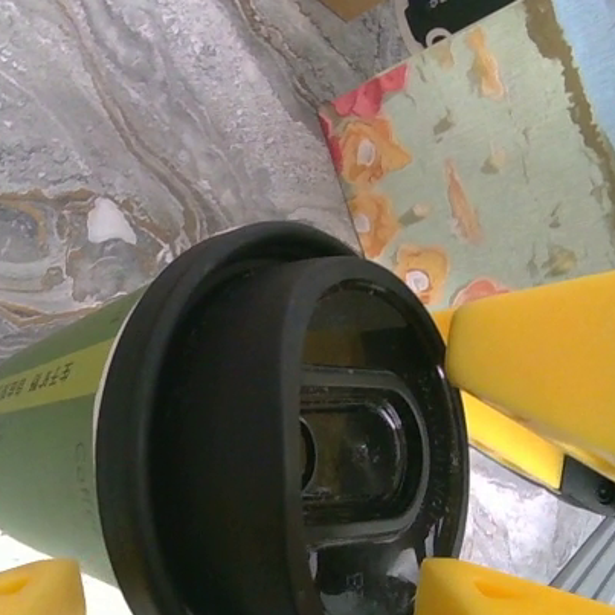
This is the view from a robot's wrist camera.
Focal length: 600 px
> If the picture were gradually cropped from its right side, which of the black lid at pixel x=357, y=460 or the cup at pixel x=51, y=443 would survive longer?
the cup
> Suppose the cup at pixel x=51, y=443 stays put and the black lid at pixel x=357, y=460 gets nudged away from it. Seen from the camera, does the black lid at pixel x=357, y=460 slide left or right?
right
